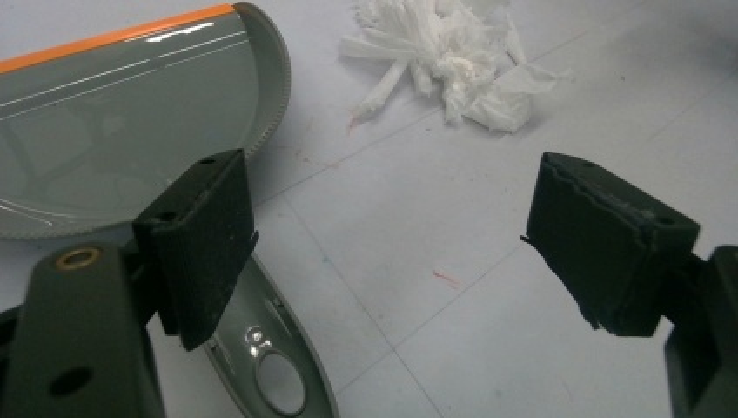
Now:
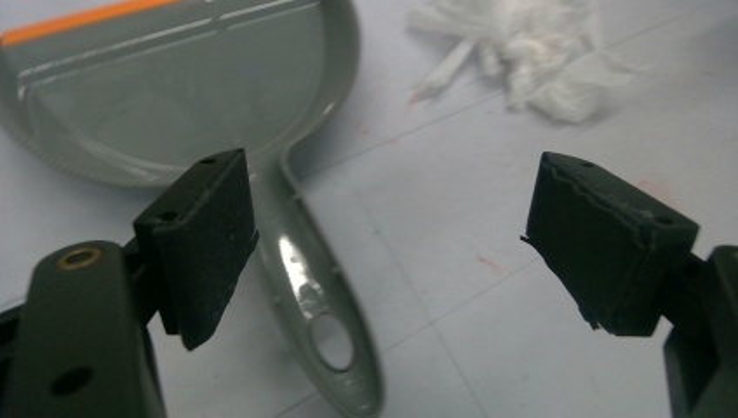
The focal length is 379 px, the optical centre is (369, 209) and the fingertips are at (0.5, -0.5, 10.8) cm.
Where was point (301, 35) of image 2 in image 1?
[234, 70]
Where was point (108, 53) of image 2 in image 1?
[38, 98]
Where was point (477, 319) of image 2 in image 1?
[441, 338]
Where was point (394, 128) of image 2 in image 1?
[335, 152]
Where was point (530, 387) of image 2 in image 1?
[503, 404]
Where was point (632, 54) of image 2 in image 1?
[553, 64]
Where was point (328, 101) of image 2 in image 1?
[264, 127]
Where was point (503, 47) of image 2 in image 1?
[434, 66]
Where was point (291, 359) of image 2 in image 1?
[235, 409]
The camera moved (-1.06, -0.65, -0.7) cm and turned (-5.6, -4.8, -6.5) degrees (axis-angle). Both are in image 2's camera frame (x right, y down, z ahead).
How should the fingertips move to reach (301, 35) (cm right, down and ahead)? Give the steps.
In image 1: (234, 70)
Lens distortion: small, but there's too little parallax to triangulate reliably
Depth ≈ 22.5 cm
Right of the camera = (x - centre x) · depth / focal length = (301 - 369) · 22.5 / 379 = -4.0 cm
Down from the camera = (y - centre y) · depth / focal length = (35 - 209) · 22.5 / 379 = -10.3 cm
From the fingertips = (right, down, depth) - fingertips = (-4.0, -10.3, 22.5) - (0.5, -0.5, 10.8) = (-4.5, -9.8, 11.7) cm
Would the fingertips close on that exact spot? no
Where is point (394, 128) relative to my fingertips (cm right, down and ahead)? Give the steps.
In image 1: (335, 152)
Lens distortion: small
Without the rotation = (335, 152) rotated by (5.6, 4.8, 6.5) degrees = (375, 112)
Disparity in x = 375 - 394 = -19 px
Pixels from centre = 375 - 369 = 6 px
Depth = (focal length · move right - pixels from centre · move ahead) / disparity = (379 · (-1.06) - 6 · (-0.7)) / (-19) = (-401.74 - (-4.2)) / (-19) = -397.54 / (-19) = 20.9 cm
Right of the camera = (x - centre x) · depth / focal length = (394 - 369) · 20.9 / 379 = 1.4 cm
Down from the camera = (y - centre y) · depth / focal length = (128 - 209) · 20.9 / 379 = -4.5 cm
From the fingertips = (right, down, depth) - fingertips = (1.4, -4.5, 20.9) - (0.5, -0.5, 10.8) = (0.9, -4.0, 10.1) cm
Would the fingertips close on that exact spot? no
